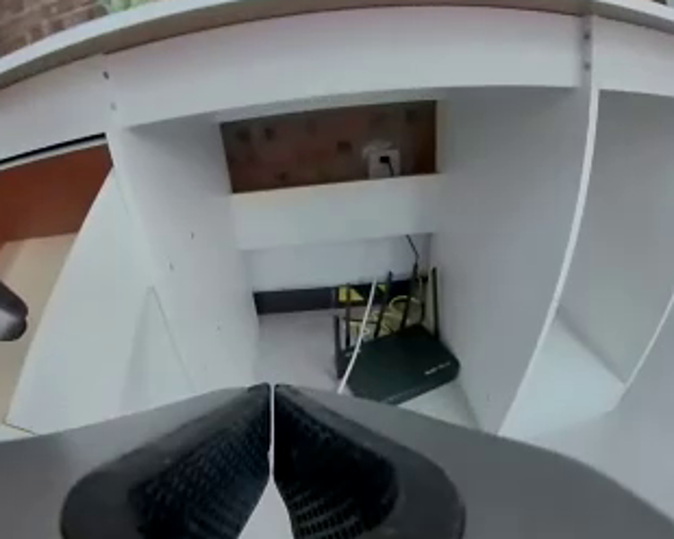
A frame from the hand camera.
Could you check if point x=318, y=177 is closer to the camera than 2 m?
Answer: Yep
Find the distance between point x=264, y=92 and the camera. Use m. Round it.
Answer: Looks like 0.27 m.
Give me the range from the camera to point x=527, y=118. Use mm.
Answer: 416 mm.
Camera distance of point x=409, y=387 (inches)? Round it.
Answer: Looks like 29 in.
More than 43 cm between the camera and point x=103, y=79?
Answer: Nope
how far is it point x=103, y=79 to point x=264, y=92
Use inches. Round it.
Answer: About 6 in apart.
